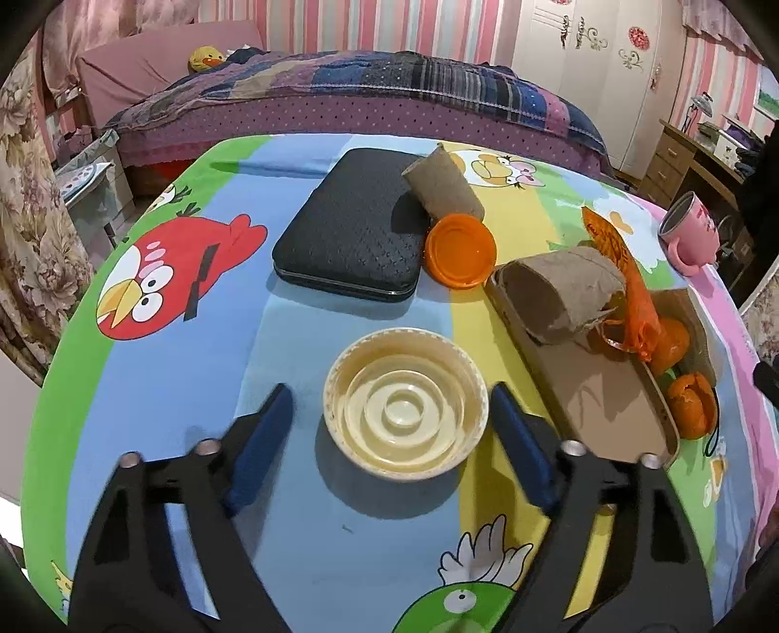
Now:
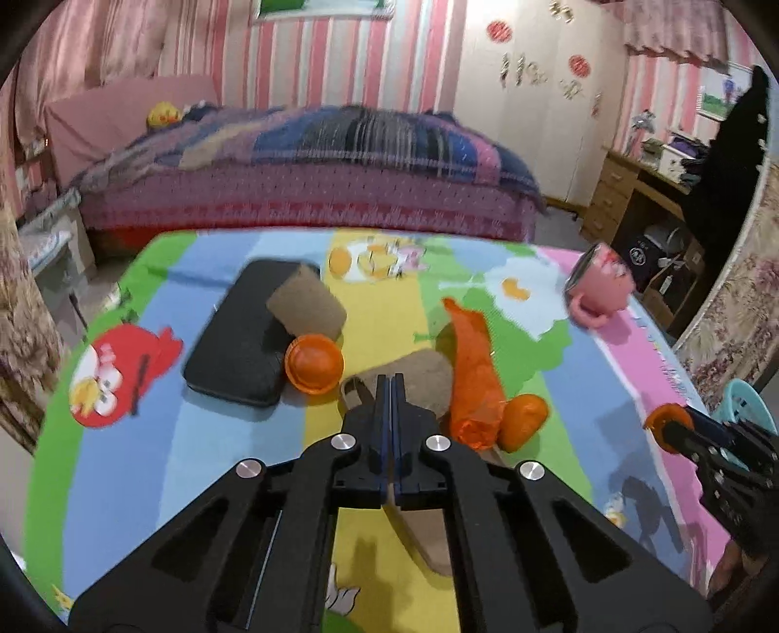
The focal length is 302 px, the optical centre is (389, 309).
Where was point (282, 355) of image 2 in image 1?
[421, 238]
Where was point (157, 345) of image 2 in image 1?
[227, 234]
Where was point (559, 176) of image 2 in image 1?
[615, 142]
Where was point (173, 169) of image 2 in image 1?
[222, 100]
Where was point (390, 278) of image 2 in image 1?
[509, 186]
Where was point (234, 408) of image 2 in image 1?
[349, 303]
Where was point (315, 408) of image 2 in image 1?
[460, 305]
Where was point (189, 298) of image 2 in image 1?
[271, 187]
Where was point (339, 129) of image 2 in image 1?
[403, 67]
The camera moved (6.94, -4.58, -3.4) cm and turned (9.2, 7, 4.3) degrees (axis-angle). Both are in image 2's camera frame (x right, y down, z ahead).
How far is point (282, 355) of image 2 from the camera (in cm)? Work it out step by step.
Match in image 1: (421, 238)
Lens distortion: small
With the camera's turn undone = (421, 238) rotated by (-9.2, -7, -4.3) degrees = (380, 287)
Shift in x = 380 - 282 = 98 px
Pixels from centre = 380 - 389 = -9 px
Depth = (focal length * move right - pixels from centre * move ahead) / shift = (302 * 6.94 - (-9) * (-3.4)) / 98 = (2095.88 - 30.6) / 98 = 2065.28 / 98 = 21.1 cm
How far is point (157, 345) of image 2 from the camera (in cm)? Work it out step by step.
Match in image 1: (227, 234)
Lens distortion: too large to triangulate
Estimated depth ~ 20.7 cm
